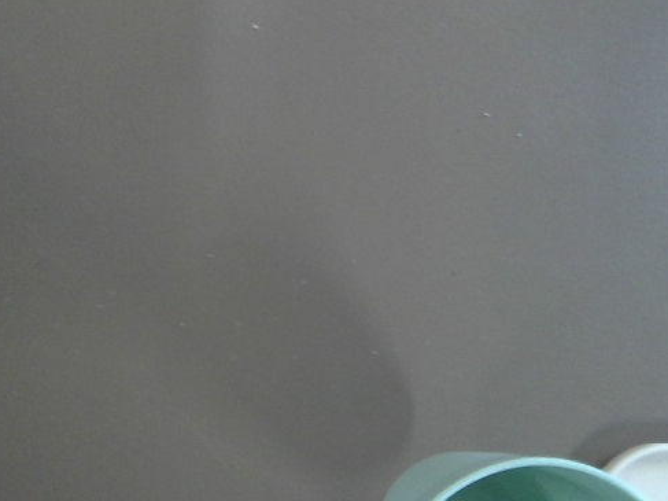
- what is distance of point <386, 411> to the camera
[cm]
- 26.1 centimeters
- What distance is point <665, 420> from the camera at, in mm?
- 273 millimeters
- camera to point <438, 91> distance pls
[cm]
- 27.4 centimeters
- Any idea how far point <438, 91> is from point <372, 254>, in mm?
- 75 millimeters
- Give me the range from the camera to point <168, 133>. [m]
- 0.260 meters
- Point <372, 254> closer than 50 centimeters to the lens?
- yes
